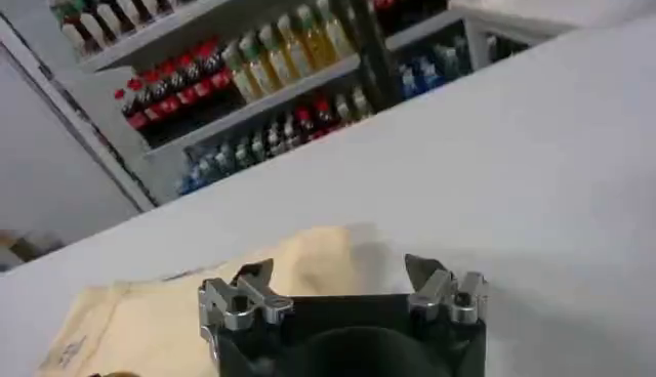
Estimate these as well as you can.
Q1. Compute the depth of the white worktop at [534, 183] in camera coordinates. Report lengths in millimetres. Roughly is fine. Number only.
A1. 259

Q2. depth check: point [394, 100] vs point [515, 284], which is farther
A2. point [394, 100]

